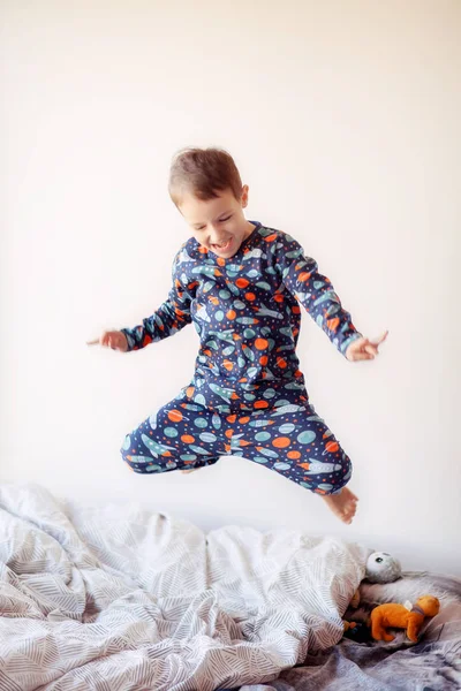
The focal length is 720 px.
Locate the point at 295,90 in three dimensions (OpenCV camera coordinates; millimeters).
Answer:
(202, -792, 2238)

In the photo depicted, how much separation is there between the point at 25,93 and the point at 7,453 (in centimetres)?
132

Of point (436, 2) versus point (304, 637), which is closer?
point (304, 637)

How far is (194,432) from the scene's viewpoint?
5.60 ft

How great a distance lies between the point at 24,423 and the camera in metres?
2.71

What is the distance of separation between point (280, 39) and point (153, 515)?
5.05ft

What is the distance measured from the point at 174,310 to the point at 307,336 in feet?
2.12

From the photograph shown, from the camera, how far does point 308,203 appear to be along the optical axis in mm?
2262

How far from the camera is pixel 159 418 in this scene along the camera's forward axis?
173 centimetres

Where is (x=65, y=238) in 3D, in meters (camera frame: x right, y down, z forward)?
(-0.59, -0.38, 2.56)

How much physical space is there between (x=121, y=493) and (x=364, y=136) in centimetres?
150

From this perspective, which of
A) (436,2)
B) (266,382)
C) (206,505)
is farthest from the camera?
(206,505)

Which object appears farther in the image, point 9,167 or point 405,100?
point 9,167

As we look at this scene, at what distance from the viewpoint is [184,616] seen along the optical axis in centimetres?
178

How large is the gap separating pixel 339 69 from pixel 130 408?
4.32 feet

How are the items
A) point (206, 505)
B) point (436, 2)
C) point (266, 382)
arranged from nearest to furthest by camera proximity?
point (266, 382) → point (436, 2) → point (206, 505)

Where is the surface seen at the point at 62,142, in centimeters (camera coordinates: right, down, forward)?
(-59, -72, 254)

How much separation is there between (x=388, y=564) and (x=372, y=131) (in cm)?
127

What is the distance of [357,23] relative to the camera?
7.09 ft

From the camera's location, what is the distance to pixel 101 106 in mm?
2475

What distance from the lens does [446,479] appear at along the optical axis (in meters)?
2.27

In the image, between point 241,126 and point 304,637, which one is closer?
point 304,637

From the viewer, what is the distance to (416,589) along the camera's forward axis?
197 centimetres
